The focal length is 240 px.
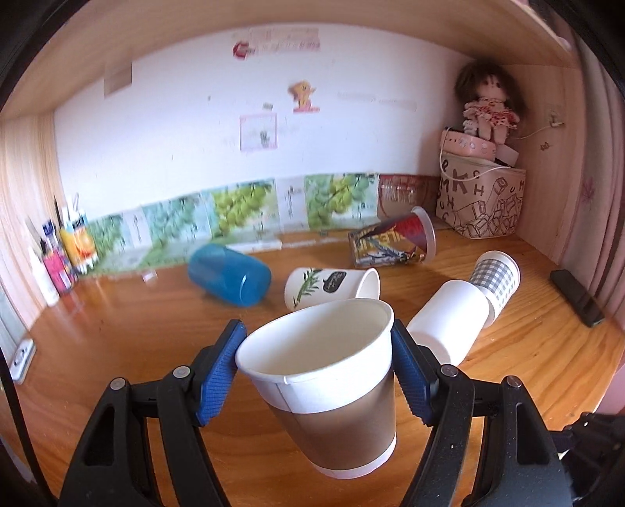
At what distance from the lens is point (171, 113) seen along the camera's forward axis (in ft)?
1.12

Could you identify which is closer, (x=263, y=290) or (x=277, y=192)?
(x=263, y=290)

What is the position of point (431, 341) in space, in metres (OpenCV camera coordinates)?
(0.096, 0.065, 0.171)

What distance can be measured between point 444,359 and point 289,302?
162 millimetres

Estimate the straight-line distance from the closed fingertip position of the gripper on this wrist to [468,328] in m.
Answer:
0.15

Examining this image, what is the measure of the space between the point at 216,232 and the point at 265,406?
397 millimetres

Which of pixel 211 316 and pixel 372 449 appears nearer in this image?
pixel 372 449

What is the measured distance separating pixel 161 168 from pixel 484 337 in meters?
0.60

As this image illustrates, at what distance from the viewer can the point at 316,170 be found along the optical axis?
45.2 centimetres

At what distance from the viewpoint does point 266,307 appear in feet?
0.94

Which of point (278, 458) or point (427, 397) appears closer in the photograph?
point (427, 397)

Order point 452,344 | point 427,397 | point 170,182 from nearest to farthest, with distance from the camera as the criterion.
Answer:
point 427,397
point 452,344
point 170,182

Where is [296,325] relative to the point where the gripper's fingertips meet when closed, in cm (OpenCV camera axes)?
(-0.9, -0.2, -1.1)

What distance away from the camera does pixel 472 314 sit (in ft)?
0.60

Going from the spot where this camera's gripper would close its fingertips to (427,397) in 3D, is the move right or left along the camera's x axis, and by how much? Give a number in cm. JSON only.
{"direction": "right", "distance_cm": 3.8}

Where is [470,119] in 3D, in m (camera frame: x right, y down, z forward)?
(0.340, -0.307, 0.371)

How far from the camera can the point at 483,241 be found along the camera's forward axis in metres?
0.41

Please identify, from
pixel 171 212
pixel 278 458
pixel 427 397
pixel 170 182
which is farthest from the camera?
pixel 171 212

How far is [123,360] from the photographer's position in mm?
202

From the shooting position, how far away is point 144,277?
0.35 metres

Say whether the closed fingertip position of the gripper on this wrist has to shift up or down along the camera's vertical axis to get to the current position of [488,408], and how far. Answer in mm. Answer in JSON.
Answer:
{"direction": "down", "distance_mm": 17}

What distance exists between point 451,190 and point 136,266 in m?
0.68

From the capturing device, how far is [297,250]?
1.344 ft

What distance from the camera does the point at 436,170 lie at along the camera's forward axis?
0.48 m

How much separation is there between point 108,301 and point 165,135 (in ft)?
1.09

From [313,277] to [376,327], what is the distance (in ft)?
0.46

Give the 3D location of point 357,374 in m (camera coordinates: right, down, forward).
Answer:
(0.015, 0.038, 0.073)
